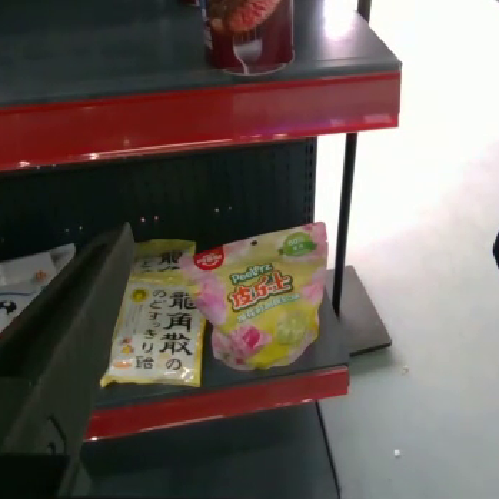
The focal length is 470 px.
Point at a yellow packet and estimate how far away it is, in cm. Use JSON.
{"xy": [256, 278], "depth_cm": 56.4}
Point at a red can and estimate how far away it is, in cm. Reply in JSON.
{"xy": [246, 22], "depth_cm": 30.5}
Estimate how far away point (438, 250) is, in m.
1.574
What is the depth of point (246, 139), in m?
0.339
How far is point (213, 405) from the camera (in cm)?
63.9
